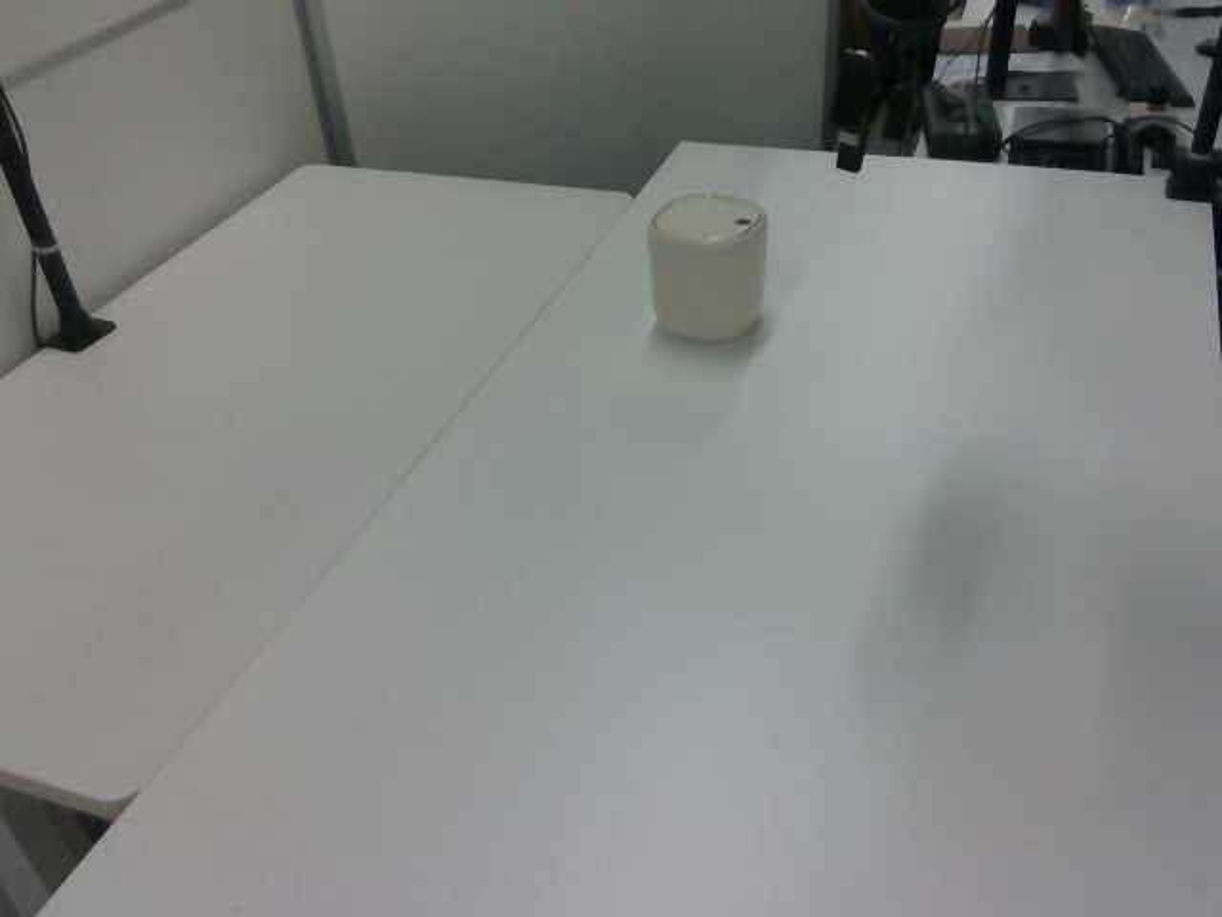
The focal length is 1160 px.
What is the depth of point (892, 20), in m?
0.922
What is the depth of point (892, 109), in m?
1.042
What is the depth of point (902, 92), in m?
1.031
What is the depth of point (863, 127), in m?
0.958
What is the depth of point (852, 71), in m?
0.927
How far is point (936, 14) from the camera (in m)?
0.923
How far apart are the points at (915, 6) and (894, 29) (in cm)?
2.3
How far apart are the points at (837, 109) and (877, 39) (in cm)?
6.2
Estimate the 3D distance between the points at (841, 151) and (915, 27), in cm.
11.2
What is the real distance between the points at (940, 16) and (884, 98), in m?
0.074
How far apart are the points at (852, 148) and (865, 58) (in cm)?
7.8
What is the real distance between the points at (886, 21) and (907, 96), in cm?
11.6
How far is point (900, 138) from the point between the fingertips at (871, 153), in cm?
4.4
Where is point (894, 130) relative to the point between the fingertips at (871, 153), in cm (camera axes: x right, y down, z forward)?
2.6, -2.7, 2.4
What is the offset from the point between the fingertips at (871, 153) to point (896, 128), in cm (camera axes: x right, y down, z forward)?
2.7, -2.8, 2.2
